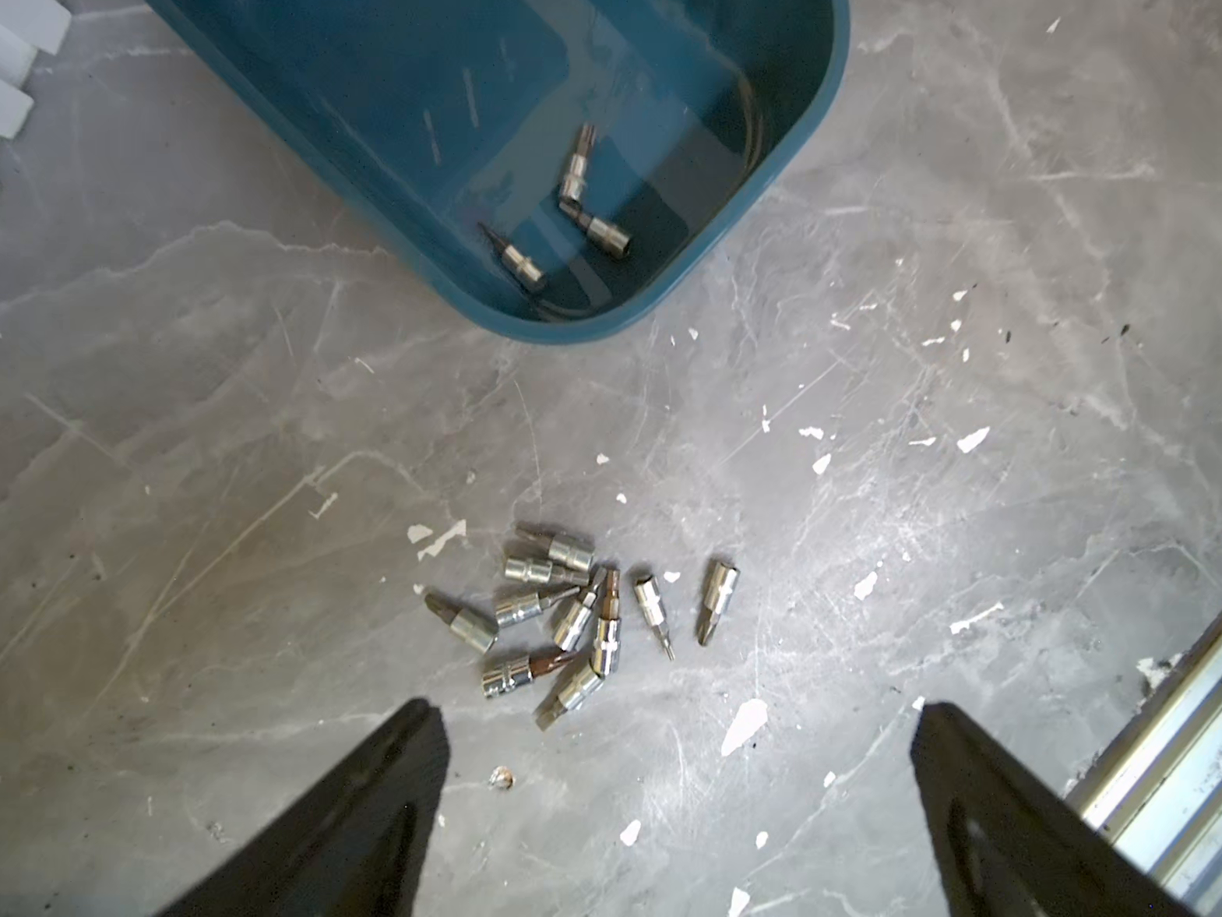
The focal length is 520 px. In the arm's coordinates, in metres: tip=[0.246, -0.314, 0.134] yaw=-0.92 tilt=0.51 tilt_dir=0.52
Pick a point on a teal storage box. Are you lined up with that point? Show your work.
Teal storage box: pixel (326, 62)
Spot straight below the gripper: (650, 575)
Offset right in the picture ≈ -0.135 m
Offset up in the picture ≈ 0.199 m
Picture right, in the arm's axes = (cos(yaw), sin(yaw)) = (cos(-0.92), sin(-0.92)) = (0.606, -0.796)
Picture up, in the arm's axes = (-sin(yaw), cos(yaw)) = (0.796, 0.606)
Move = offset right × picture right + offset up × picture up = -0.135 × (0.606, -0.796) + 0.199 × (0.796, 0.606) = (0.077, 0.228) m
New position = tip + move = (0.246, -0.314) + (0.077, 0.228) = (0.323, -0.086) m
Distance to move = √(0.077² + 0.228²) = 0.241 m
Lined up (within 0.02 m)? 0.241 ≥ 0.02, so no
